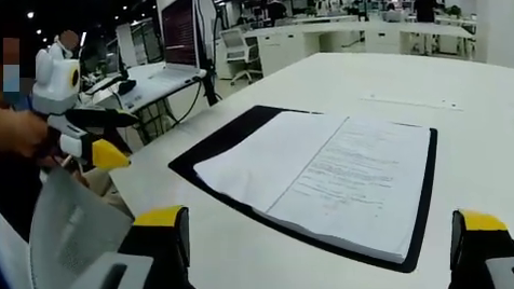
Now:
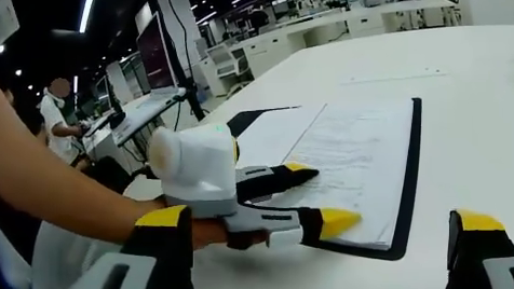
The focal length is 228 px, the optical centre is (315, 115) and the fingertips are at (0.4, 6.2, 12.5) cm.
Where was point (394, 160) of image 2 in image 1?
[411, 183]
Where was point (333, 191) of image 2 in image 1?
[355, 203]
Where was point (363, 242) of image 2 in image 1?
[381, 251]
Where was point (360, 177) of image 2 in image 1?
[380, 193]
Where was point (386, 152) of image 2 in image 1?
[404, 175]
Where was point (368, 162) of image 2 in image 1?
[389, 181]
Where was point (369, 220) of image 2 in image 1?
[387, 233]
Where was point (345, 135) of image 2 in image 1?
[367, 152]
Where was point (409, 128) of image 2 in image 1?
[426, 156]
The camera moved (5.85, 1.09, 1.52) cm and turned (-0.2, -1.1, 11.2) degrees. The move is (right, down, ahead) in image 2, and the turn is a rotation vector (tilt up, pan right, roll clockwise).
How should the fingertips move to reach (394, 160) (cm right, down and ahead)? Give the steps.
Match in image 1: (411, 183)
Lens distortion: too large to triangulate
Depth by eye ≈ 27.7 cm
Right of the camera ≈ 10.1 cm
Down from the camera ≈ 5.8 cm
Offset = (right, down, depth) - fingertips = (10.1, 5.8, 27.7) - (0.4, 6.2, 12.5) = (9.7, -0.4, 15.2) cm
Would the fingertips close on that exact spot? no
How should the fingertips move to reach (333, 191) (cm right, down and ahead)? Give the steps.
Match in image 1: (355, 203)
Lens distortion: too large to triangulate
Depth by eye ≈ 26.3 cm
Right of the camera ≈ 2.1 cm
Down from the camera ≈ 9.2 cm
Offset = (right, down, depth) - fingertips = (2.1, 9.2, 26.3) - (0.4, 6.2, 12.5) = (1.7, 3.0, 13.8) cm
Would the fingertips close on that exact spot? no
